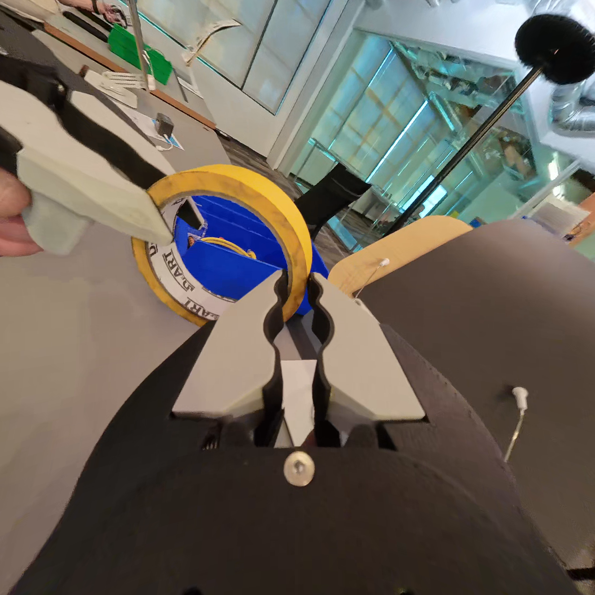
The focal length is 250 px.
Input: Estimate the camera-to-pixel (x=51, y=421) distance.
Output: 21.5cm
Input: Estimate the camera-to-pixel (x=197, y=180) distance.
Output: 11.1cm
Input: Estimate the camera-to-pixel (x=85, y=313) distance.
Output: 29.3cm
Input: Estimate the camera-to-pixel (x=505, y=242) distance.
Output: 36.0cm
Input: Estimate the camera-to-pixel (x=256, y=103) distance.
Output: 430.3cm
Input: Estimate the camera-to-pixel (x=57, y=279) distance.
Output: 30.2cm
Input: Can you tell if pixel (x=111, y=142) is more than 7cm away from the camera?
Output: Yep
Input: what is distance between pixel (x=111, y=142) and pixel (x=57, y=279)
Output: 26.0cm
